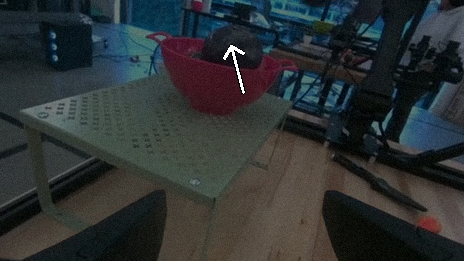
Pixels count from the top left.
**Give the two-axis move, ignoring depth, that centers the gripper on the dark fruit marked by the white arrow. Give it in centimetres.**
left: 0.4 cm and up: 5.9 cm

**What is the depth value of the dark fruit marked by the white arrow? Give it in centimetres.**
28.4 cm

